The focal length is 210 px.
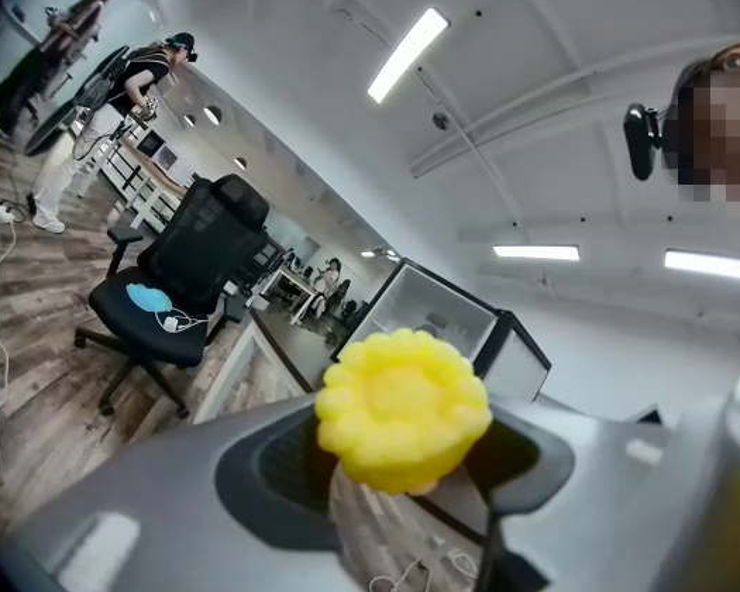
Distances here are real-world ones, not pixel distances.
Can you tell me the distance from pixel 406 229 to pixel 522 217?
75.40 inches

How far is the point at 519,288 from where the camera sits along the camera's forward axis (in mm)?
3773

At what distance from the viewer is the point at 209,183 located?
0.92m

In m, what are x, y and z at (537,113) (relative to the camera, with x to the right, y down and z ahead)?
(1.597, -1.803, 1.285)

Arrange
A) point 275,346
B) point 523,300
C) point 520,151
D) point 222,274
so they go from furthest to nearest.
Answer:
1. point 523,300
2. point 520,151
3. point 222,274
4. point 275,346

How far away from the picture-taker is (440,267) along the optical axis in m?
4.05

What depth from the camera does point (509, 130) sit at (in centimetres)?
162.7

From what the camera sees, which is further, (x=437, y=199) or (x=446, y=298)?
(x=437, y=199)

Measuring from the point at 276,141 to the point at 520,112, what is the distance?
3.24 metres

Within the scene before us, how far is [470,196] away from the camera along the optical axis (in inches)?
117.55

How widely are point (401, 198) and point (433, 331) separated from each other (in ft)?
10.45

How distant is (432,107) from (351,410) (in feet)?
10.55

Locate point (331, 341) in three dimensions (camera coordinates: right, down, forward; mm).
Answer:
(-199, 239, 1097)

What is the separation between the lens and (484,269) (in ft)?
14.17

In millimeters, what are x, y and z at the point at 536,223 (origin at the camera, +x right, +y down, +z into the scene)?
(2389, -1052, 2438)

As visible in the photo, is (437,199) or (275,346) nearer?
(275,346)

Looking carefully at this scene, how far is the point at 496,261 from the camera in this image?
374.2 cm

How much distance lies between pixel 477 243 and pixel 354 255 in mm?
2948

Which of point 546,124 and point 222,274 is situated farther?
point 546,124

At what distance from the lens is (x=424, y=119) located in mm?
2277

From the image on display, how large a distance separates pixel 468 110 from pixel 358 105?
5.642 feet

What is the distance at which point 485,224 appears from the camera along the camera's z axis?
3.27 meters

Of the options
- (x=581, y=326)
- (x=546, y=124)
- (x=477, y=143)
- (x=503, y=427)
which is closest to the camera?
(x=503, y=427)
